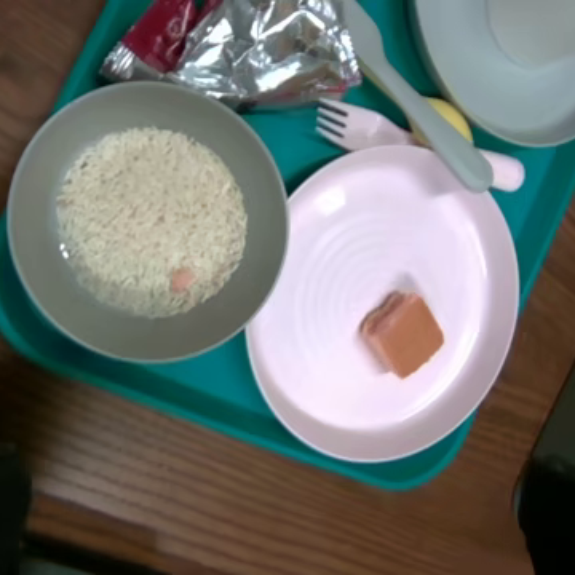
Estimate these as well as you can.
Is the plate at (393, 230) within 3.9 centimeters of the gripper's line of approach? Yes or no?
no
Along the approach direction, how far must the gripper still advance to reach the plate at (393, 230)?
~23.0 centimeters
